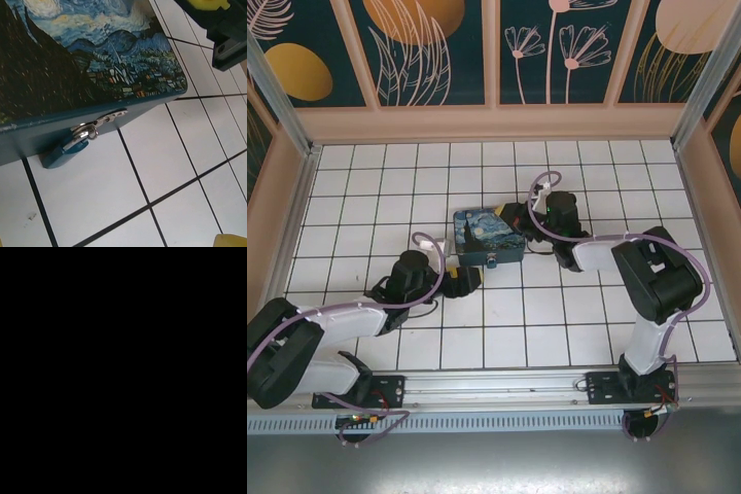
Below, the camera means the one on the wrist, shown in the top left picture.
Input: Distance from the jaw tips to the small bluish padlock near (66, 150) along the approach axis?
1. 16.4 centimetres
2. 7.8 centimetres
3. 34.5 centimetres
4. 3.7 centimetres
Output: 2
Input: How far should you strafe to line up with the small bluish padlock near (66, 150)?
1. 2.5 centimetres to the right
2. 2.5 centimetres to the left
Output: 2
